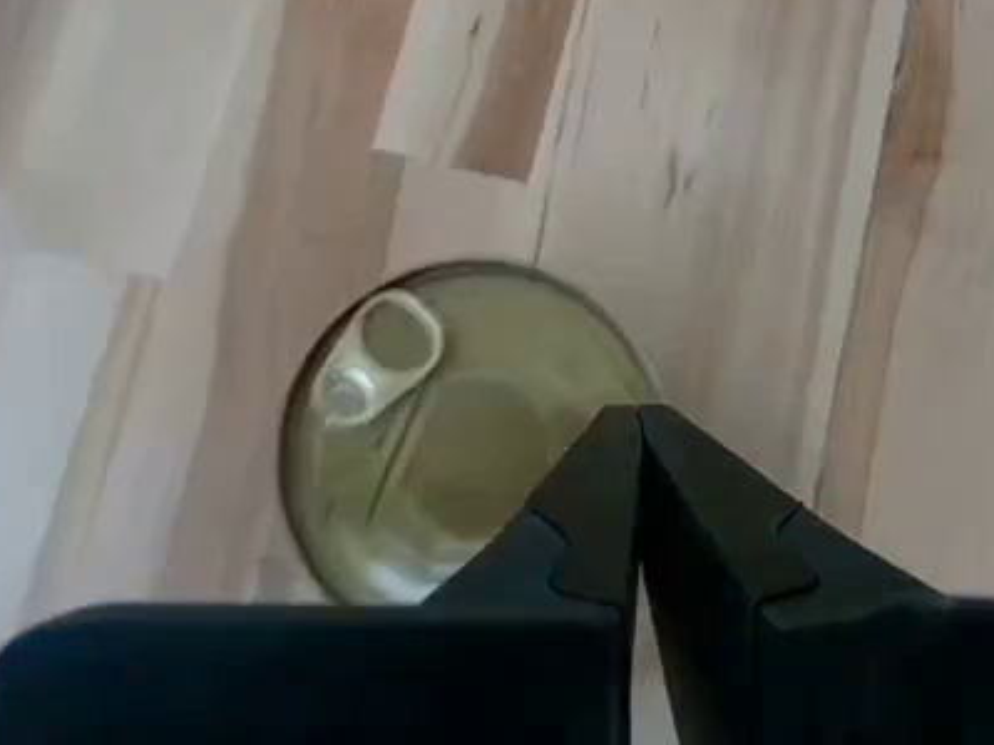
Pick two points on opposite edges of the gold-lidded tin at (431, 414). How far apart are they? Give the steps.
True size ≈ 8.1 cm
Opposite edges: (293, 533), (576, 290)
Apparent size = √((576 - 293)² + (533 - 290)²) = 373 px
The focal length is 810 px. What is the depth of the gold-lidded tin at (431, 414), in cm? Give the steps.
Depth = focal length · true size / apparent size = 810 · 8.1 / 373 = 17.6 cm
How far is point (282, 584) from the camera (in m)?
0.202
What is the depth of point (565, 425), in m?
0.175
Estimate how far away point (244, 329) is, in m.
0.213
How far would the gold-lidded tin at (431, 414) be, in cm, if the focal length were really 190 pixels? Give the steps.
Depth = focal length · true size / apparent size = 190 · 8.1 / 373 = 4.1 cm
